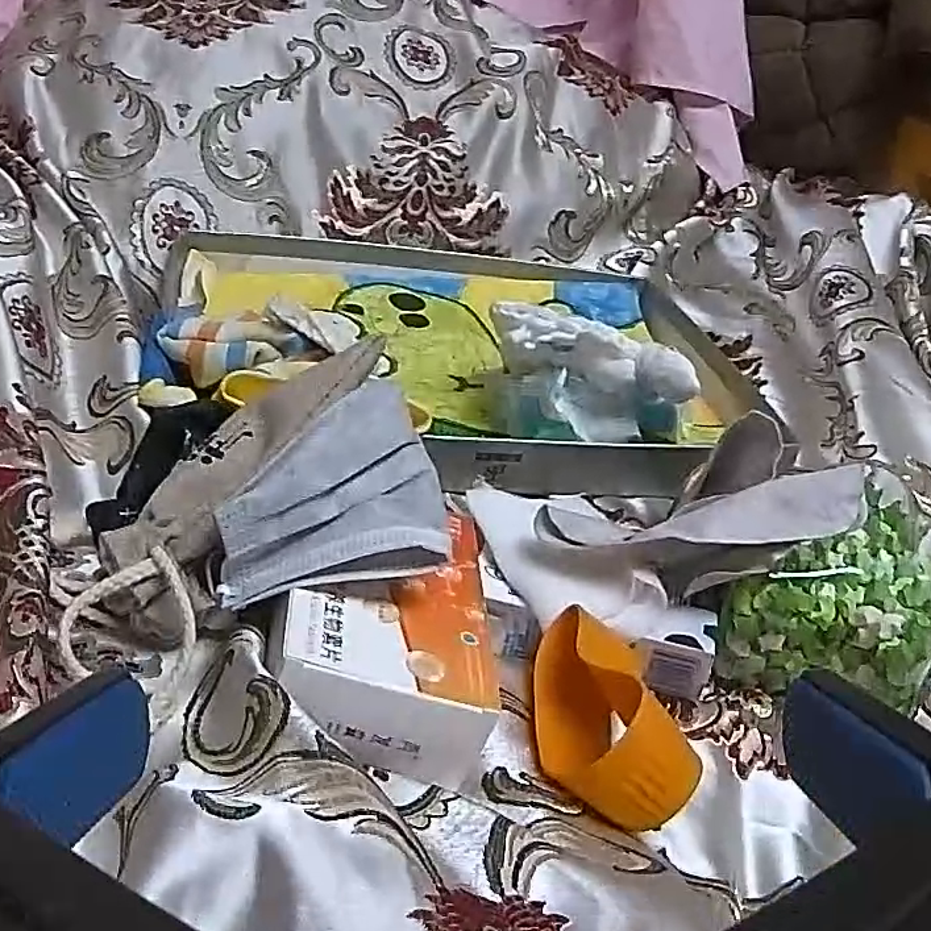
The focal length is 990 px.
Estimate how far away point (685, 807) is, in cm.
34.8
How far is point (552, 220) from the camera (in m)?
0.79
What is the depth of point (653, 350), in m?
0.49
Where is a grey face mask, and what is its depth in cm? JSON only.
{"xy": [348, 506], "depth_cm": 34.9}
